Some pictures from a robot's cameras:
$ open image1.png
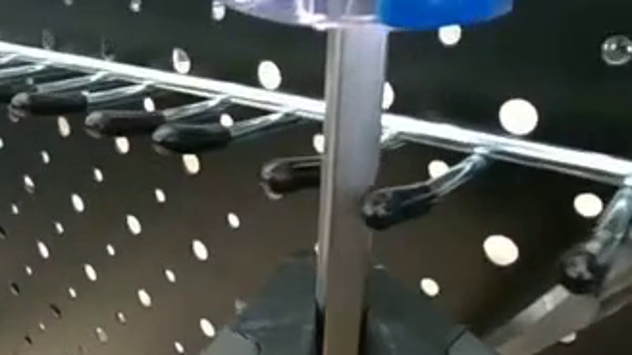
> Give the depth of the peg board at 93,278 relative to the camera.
around 19.9 cm
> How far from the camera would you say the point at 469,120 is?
around 10.7 cm
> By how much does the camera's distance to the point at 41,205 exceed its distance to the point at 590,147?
around 10.2 cm
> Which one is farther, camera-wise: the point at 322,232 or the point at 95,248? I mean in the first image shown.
the point at 95,248
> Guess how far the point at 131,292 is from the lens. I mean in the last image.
around 18.8 cm
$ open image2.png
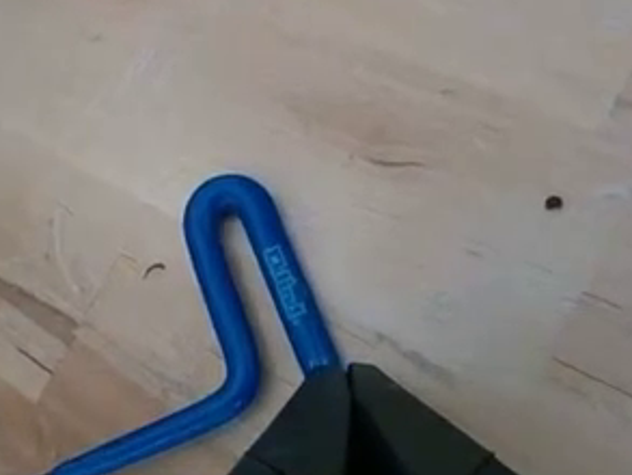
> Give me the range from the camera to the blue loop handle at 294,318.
around 9.0 cm
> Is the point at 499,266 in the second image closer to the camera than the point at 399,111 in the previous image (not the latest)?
yep
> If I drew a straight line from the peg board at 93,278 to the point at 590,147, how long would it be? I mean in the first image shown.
around 15.8 cm
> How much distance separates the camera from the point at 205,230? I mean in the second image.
around 9.5 cm
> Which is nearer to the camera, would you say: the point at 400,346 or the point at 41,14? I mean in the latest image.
the point at 400,346
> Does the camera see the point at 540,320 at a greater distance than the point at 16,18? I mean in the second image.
nope
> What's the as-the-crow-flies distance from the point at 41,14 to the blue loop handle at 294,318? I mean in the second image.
around 6.4 cm
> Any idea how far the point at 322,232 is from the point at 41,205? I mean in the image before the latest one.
around 14.9 cm
